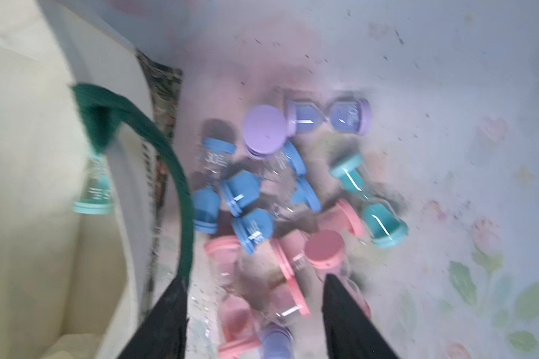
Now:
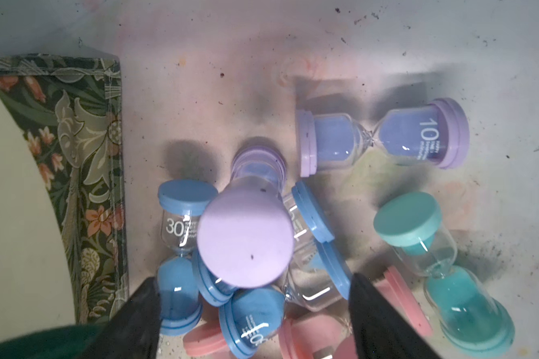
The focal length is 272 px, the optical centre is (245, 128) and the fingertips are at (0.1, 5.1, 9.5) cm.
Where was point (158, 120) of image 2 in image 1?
[201, 106]
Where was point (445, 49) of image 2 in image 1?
[362, 80]
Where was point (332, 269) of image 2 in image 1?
[306, 190]
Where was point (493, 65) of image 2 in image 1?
[387, 90]
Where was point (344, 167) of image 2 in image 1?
[310, 132]
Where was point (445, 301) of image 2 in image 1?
[369, 217]
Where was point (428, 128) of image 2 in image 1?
[352, 108]
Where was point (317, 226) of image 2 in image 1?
[297, 161]
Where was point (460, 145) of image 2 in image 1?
[368, 120]
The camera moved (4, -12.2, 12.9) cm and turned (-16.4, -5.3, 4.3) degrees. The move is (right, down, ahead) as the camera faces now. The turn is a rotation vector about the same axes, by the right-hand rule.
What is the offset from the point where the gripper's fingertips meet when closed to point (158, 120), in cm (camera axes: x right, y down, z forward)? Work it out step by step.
Match in image 1: (201, 106)
Lens distortion: small
Without the rotation = (201, 106) rotated by (16.4, 5.3, -4.3) degrees = (220, 27)
Shift in y = 27 - 120 = -93 px
Pixels from centre = 27 - 128 = -101 px
Depth = (focal length * move down - pixels from centre * move ahead) / shift = (272 * (-12.2) - (-101) * 12.9) / (-93) = (-3318.4 - (-1302.9)) / (-93) = -2015.5 / (-93) = 21.7 cm
Right of the camera = (x - centre x) * depth / focal length = (158 - 245) * 21.7 / 272 = -6.9 cm
Down from the camera = (y - centre y) * depth / focal length = (120 - 128) * 21.7 / 272 = -0.6 cm
Offset = (right, down, depth) - fingertips = (-6.9, -0.6, 21.7) - (0.1, 5.1, 9.5) = (-7.0, -5.7, 12.2) cm
Between the fingers? no
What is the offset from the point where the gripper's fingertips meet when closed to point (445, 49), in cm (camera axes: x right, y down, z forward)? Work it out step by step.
Match in image 1: (362, 80)
Lens distortion: small
Without the rotation = (362, 80) rotated by (16.4, 5.3, -4.3) degrees = (400, -23)
Shift in y = -23 - 49 = -72 px
Pixels from centre = -23 - 128 = -151 px
Depth = (focal length * move down - pixels from centre * move ahead) / shift = (272 * (-12.2) - (-151) * 12.9) / (-72) = (-3318.4 - (-1947.9)) / (-72) = -1370.5 / (-72) = 19.0 cm
Right of the camera ≈ 13.9 cm
Down from the camera ≈ -5.1 cm
Offset = (right, down, depth) - fingertips = (13.9, -5.1, 19.0) - (0.1, 5.1, 9.5) = (13.8, -10.2, 9.5) cm
Between the fingers? no
